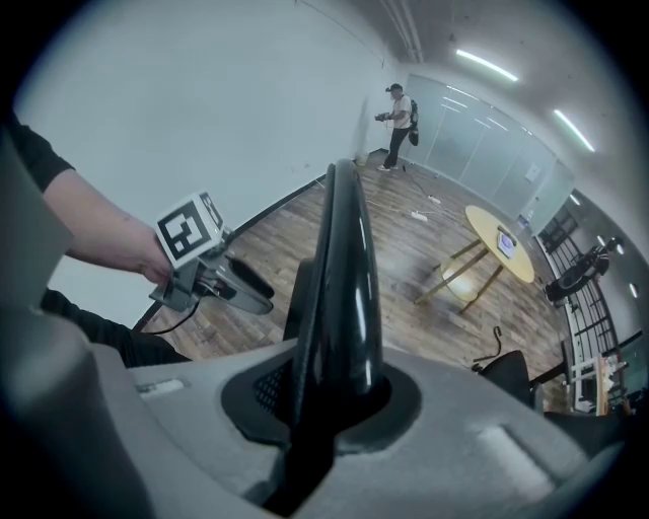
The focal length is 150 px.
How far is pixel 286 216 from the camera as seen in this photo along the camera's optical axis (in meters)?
1.499

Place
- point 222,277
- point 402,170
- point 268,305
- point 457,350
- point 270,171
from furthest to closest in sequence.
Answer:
point 402,170 > point 270,171 > point 457,350 > point 268,305 > point 222,277

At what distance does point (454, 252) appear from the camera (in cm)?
141.5

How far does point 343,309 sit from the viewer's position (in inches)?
2.89

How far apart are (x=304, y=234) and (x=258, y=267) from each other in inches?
19.73

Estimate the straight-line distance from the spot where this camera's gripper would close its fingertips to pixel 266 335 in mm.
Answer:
925

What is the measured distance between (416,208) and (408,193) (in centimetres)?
41.3

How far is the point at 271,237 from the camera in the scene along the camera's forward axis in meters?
1.315

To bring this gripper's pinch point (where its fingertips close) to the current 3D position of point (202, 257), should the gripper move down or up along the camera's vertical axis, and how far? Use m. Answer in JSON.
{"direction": "up", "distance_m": 0.057}

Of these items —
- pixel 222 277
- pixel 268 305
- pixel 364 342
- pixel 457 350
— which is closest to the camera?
pixel 364 342

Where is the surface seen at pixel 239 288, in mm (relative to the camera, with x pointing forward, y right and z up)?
(164, -101, -31)

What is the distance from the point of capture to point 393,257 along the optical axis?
1.297 metres

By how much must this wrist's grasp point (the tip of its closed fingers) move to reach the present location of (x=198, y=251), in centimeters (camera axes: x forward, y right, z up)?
(2.4, -12.4, 6.3)

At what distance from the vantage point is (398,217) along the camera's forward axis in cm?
166.0

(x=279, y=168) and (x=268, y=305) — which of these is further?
(x=279, y=168)

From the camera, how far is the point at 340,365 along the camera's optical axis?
65 mm

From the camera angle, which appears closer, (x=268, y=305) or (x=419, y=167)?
(x=268, y=305)

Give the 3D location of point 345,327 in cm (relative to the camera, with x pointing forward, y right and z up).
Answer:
(7.0, 0.9, -3.2)

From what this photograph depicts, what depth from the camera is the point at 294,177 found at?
1550 mm

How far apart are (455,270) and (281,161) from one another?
68.96 inches

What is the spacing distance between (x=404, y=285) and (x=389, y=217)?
0.864 metres

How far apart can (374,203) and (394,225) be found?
424 mm

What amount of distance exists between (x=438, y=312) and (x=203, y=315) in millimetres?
1736

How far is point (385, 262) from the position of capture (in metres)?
1.261

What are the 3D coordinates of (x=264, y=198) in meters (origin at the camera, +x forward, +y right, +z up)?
(1.343, -0.590, 0.607)

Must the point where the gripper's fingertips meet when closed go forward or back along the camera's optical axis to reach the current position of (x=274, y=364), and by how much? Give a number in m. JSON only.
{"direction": "back", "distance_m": 0.039}

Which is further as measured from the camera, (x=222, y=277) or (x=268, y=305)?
(x=268, y=305)
